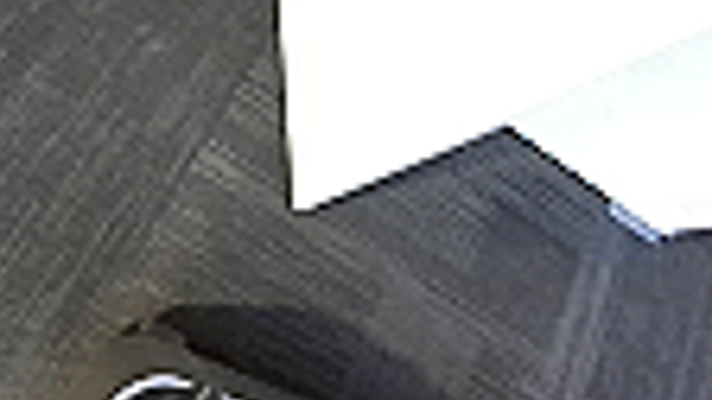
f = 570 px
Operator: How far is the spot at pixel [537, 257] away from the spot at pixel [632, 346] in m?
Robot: 0.216 metres.
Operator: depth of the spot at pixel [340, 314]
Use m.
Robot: 0.773 metres.
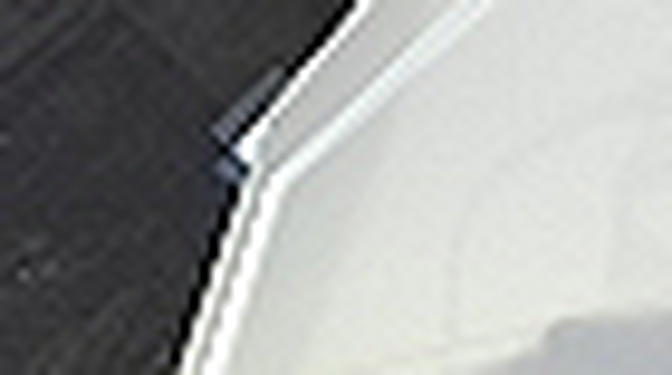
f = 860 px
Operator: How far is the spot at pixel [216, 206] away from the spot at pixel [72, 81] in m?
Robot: 0.176 metres.
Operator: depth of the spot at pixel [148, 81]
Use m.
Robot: 0.857 metres.
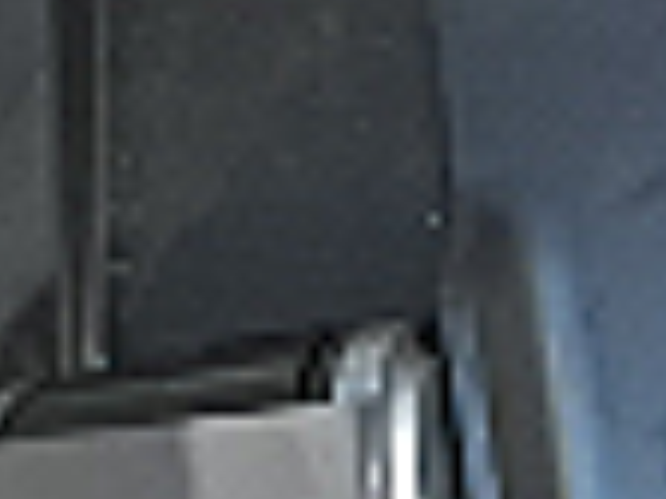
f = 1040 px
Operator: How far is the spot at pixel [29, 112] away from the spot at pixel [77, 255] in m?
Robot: 0.073 metres.
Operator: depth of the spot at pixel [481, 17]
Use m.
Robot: 0.439 metres.
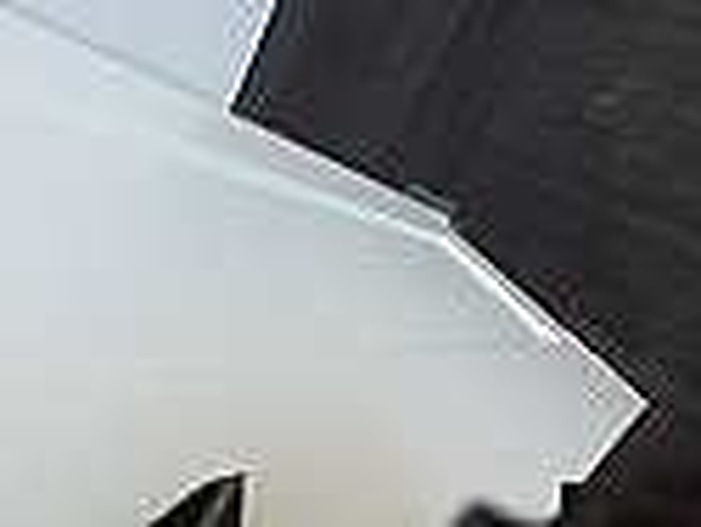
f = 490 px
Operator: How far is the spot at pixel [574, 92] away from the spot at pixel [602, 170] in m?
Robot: 0.134 metres.
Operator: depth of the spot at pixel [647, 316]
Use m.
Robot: 0.686 metres.
